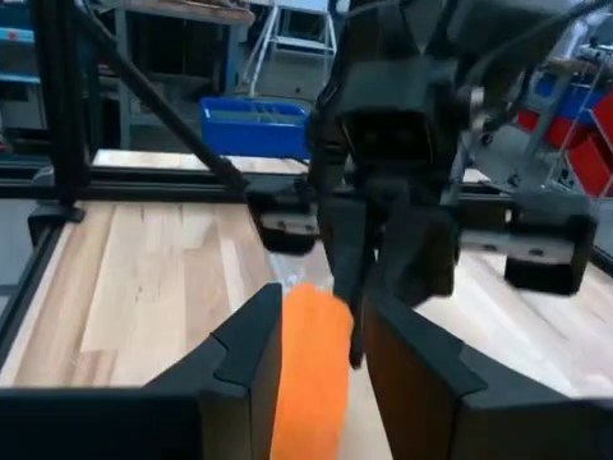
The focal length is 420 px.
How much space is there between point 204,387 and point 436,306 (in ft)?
1.468

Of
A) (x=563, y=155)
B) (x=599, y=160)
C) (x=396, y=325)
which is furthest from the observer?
(x=563, y=155)

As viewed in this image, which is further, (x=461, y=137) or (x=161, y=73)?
(x=161, y=73)

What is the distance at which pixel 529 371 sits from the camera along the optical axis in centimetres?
40.6

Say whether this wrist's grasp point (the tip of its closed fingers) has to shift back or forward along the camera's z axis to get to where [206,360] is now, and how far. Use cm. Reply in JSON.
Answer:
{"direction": "back", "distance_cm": 4.5}

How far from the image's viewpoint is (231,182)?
587mm

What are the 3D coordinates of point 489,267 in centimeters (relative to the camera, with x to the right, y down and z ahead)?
(24.3, 5.0, 56.1)

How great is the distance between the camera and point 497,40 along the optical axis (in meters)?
0.216

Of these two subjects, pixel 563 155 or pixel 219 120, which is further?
pixel 563 155

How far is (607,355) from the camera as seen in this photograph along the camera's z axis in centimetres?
44.8

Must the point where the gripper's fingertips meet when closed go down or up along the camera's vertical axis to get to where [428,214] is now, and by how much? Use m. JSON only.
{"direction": "up", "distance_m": 0.027}

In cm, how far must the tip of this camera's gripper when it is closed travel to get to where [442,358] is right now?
4.4

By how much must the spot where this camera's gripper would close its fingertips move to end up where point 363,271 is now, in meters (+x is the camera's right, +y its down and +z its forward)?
(0.023, 0.001, 0.097)

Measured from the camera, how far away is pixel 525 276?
0.217 metres

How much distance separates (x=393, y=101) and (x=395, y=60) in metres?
0.026

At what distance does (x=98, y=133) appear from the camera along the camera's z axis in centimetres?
215.5

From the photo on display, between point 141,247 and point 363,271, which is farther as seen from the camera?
point 141,247

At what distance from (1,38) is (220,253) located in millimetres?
1979

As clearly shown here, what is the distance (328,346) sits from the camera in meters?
0.160

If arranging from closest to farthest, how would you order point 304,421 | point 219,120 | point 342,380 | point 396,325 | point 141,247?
point 396,325 → point 304,421 → point 342,380 → point 141,247 → point 219,120

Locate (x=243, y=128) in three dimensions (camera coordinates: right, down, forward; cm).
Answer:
(-28.8, -45.9, 186.1)

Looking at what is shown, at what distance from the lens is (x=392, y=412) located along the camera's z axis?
8.4 cm

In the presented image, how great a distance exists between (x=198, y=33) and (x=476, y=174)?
2.459 meters

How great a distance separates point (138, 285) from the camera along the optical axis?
41.4cm

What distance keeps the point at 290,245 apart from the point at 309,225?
0.093 feet

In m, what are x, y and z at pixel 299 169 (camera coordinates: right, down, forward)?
(-0.013, -0.105, 0.720)

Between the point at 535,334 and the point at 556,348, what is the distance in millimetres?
23
